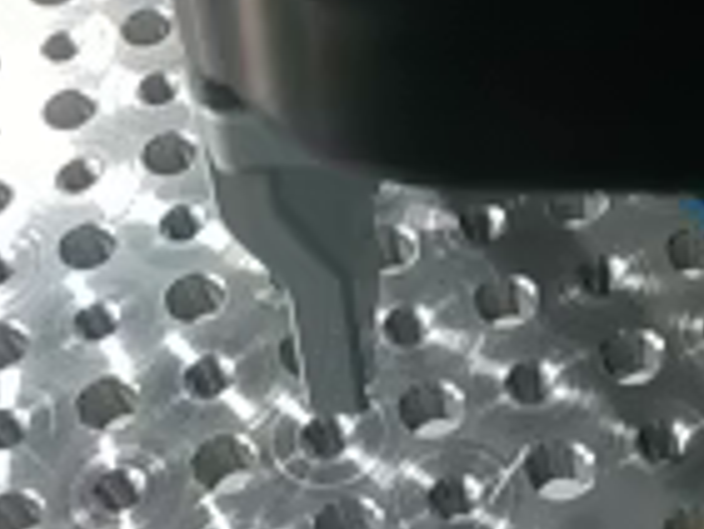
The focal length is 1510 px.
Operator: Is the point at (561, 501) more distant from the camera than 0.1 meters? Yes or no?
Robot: Yes
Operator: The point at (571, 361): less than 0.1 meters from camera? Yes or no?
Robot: No
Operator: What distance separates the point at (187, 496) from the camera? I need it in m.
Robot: About 0.202 meters
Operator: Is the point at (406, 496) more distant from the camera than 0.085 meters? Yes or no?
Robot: Yes
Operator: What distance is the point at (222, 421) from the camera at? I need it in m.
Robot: About 0.208 meters
